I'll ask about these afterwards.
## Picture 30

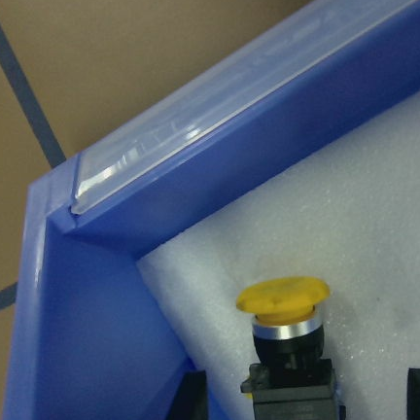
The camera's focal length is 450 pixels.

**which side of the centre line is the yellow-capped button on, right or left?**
right

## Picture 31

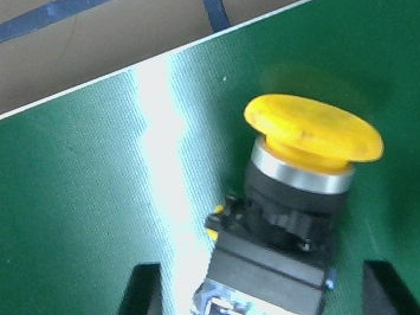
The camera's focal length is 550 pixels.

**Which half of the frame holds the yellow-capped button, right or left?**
right

